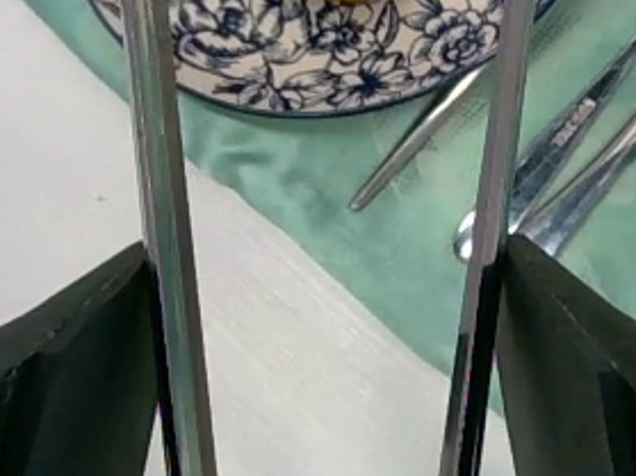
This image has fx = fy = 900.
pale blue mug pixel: not in view
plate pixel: (295, 76)
